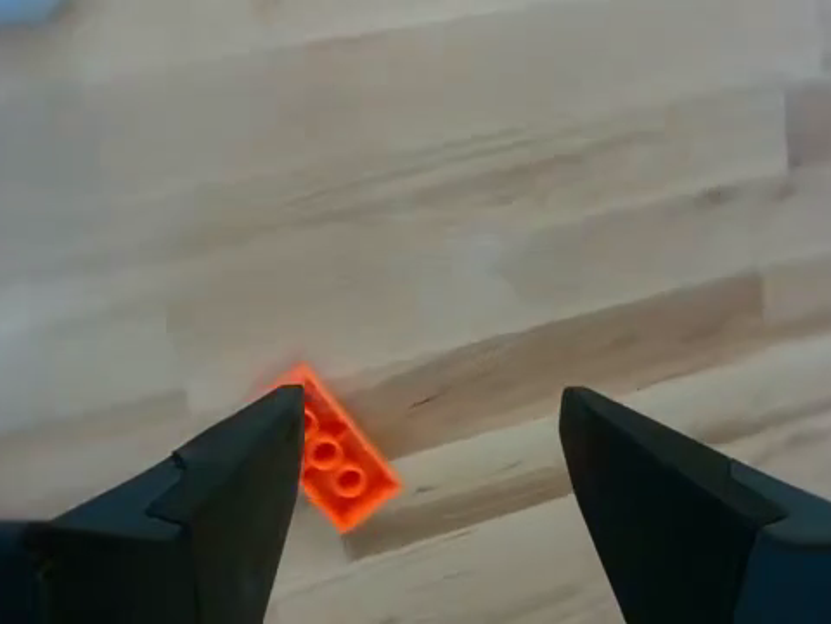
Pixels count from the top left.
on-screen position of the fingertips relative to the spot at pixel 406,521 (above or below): Above.
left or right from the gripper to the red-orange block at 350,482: Left.
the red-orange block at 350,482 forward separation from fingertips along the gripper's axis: 9.5 cm.
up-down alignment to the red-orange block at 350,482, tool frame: Down 8.6 cm.
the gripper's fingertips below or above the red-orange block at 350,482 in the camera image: Above.
